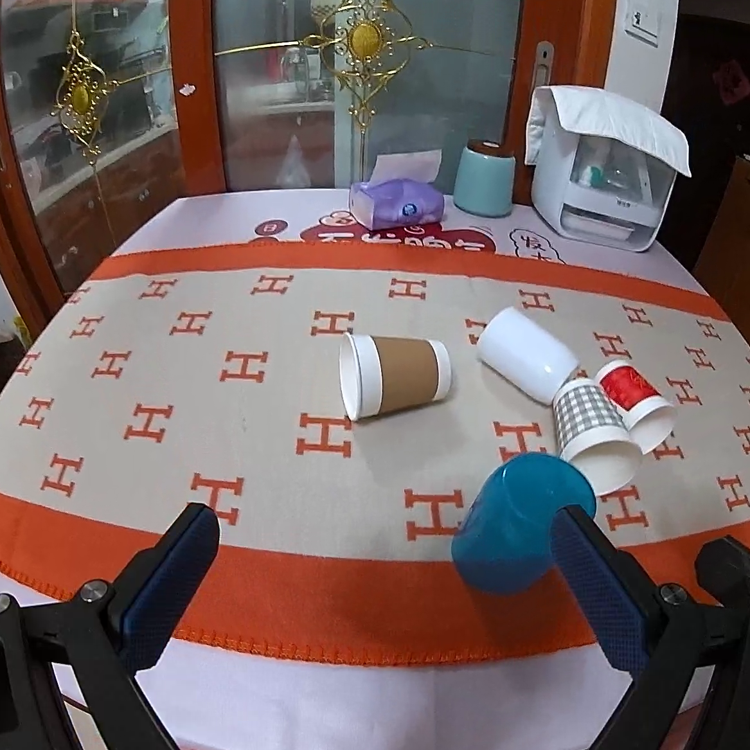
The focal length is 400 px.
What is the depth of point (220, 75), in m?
0.555
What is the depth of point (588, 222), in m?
0.611
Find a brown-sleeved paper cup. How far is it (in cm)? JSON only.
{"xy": [383, 373], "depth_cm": 30.8}
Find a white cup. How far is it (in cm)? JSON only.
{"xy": [515, 344], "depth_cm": 35.4}
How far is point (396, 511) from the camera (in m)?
0.291
